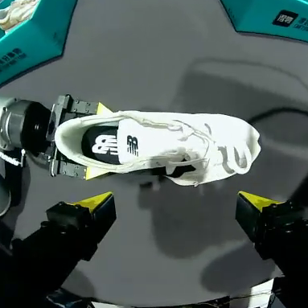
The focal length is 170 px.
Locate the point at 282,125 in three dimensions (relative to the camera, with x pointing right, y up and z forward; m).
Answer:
(0.252, 0.052, 0.265)

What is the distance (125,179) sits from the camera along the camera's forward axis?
0.964ft

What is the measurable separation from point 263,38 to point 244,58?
103 mm

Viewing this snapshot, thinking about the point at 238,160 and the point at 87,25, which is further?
the point at 87,25

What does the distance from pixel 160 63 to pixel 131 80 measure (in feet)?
0.213

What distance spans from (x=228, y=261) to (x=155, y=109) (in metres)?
0.333

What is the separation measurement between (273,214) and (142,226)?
10.20 inches

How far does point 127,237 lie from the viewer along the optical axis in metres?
0.293

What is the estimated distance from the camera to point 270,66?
26.6 centimetres

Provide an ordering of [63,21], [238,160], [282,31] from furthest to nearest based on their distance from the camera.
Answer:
1. [63,21]
2. [282,31]
3. [238,160]

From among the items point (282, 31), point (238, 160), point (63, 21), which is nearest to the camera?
point (238, 160)

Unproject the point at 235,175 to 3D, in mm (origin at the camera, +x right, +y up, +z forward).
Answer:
(141, -41, 275)

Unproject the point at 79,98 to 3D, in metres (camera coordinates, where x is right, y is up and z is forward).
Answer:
(-0.152, 0.105, 0.305)

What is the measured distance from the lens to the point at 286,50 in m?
0.260

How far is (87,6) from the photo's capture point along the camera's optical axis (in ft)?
1.021

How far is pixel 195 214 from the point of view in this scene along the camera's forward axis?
282 mm

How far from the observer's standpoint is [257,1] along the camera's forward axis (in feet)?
0.551

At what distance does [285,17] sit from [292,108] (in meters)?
0.209

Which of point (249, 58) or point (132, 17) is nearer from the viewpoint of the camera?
point (249, 58)

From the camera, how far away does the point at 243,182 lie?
27.4cm

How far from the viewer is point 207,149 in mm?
208

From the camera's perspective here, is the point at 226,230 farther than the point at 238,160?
Yes

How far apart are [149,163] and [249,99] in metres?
0.228
